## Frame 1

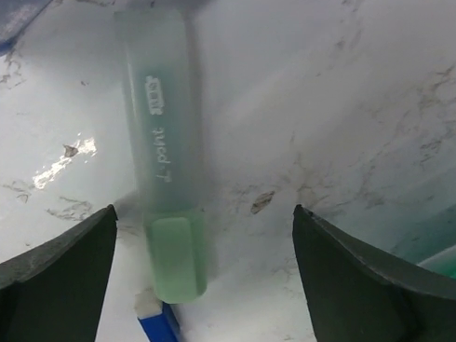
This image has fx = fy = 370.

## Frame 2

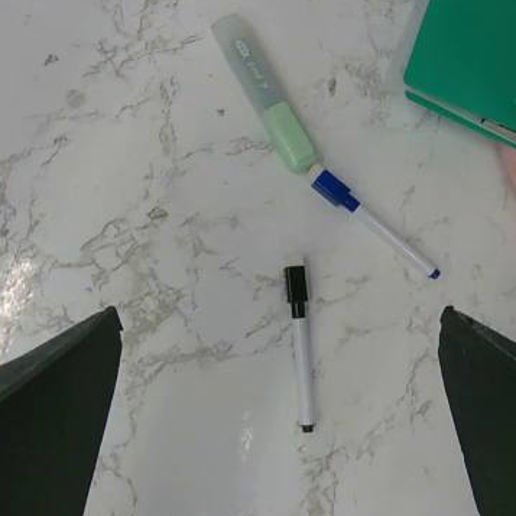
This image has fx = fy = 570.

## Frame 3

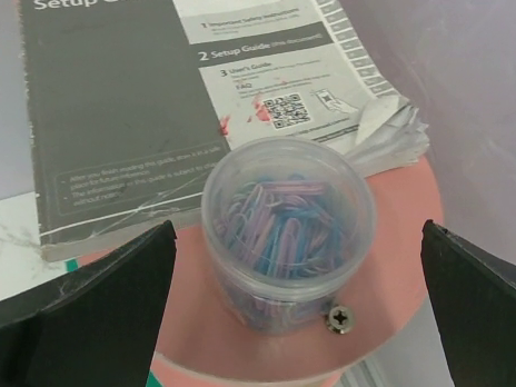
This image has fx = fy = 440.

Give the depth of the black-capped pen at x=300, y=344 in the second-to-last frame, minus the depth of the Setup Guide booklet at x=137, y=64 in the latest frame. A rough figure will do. 13 cm
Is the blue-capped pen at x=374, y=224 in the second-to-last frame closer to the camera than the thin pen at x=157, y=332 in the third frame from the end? no
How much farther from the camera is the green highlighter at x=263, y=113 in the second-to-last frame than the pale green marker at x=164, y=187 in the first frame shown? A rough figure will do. 24 cm
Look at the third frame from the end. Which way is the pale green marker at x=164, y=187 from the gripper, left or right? left
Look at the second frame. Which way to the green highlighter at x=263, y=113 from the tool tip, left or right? left
